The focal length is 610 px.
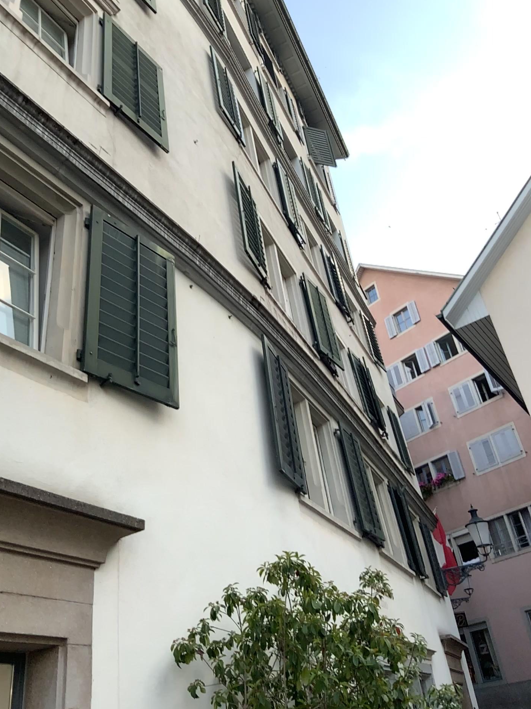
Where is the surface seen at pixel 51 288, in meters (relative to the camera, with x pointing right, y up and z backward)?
(-1.34, 0.42, -3.81)

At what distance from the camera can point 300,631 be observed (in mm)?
3064

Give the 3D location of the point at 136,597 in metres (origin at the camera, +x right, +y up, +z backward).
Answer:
(-0.69, -1.29, -3.24)

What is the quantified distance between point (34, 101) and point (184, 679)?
3747 millimetres

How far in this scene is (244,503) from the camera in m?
4.63

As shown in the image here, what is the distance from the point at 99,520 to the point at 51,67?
3428 millimetres

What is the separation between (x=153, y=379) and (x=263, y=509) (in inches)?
63.9

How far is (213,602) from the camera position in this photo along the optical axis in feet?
12.2

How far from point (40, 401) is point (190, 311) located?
1884 mm

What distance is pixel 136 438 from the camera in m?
3.72

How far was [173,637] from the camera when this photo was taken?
10.9ft

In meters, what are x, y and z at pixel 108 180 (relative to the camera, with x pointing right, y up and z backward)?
(-1.14, 1.26, -4.39)

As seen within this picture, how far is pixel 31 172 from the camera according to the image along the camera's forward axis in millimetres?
3907

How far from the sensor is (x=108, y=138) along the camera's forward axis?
4.84m

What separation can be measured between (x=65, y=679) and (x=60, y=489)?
33.5 inches

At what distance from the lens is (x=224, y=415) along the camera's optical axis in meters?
4.79

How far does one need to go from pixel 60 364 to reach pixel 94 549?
104 cm

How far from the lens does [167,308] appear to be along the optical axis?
4471 millimetres
